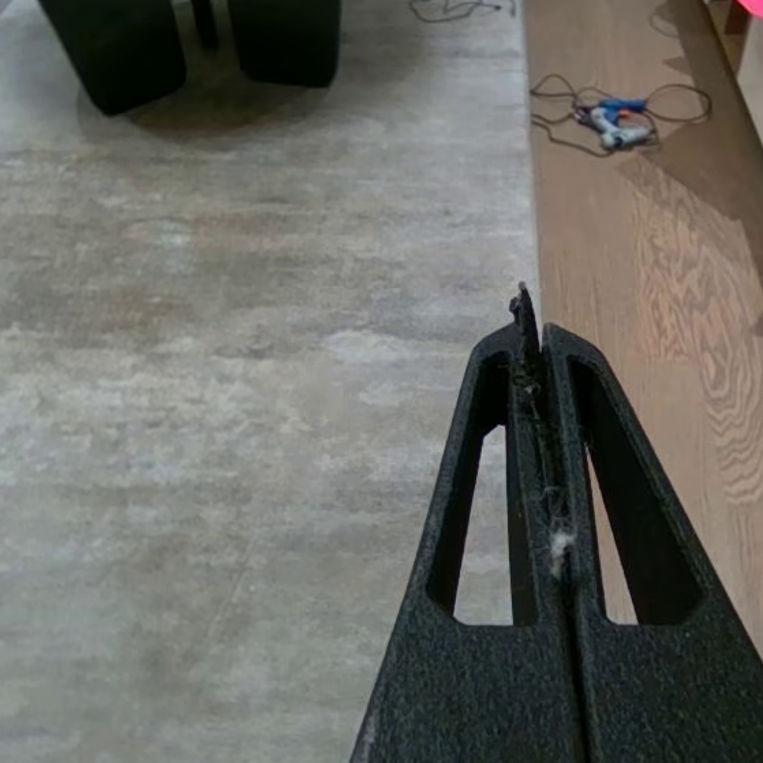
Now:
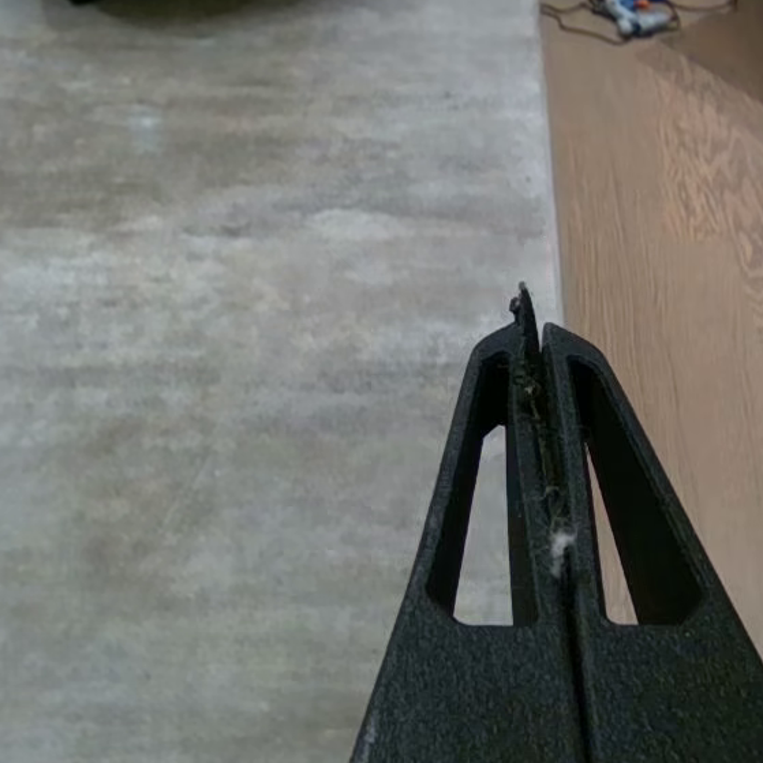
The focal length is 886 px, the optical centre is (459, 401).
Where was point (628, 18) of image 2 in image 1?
[611, 132]
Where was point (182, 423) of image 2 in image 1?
[220, 541]
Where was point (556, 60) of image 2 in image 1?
[545, 175]
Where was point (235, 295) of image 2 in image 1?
[262, 416]
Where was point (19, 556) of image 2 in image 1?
[88, 664]
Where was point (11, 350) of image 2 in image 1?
[70, 470]
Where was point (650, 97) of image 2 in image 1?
[629, 213]
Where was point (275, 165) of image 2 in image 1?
[293, 285]
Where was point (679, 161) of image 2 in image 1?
[653, 280]
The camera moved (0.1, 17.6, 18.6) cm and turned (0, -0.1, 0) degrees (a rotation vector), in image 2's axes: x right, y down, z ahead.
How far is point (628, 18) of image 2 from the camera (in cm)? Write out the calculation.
Same point in image 1: (611, 132)
Lens distortion: small
With the camera's turn undone = (611, 132) rotated by (0, 0.1, 0) degrees = (613, 132)
Disparity in y = 132 - 18 = 114 px
Pixels from centre = 132 - 401 = -269 px
Depth = (focal length · move down - pixels from centre · move ahead) / disparity = (886 · 17.6 - (-269) · 18.6) / 114 = (15593.6 - (-5003.4)) / 114 = 20597 / 114 = 180.7 cm
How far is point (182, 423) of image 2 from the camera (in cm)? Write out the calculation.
Same point in image 1: (220, 541)
Lens distortion: small
With the camera's turn undone = (220, 541) rotated by (0, 0.1, 0) degrees = (222, 541)
Disparity in y = 541 - 423 = 118 px
Pixels from centre = 541 - 401 = 140 px
Depth = (focal length · move down - pixels from centre · move ahead) / disparity = (886 · 17.6 - 140 · 18.6) / 118 = (15593.6 - 2604) / 118 = 12989.6 / 118 = 110.1 cm
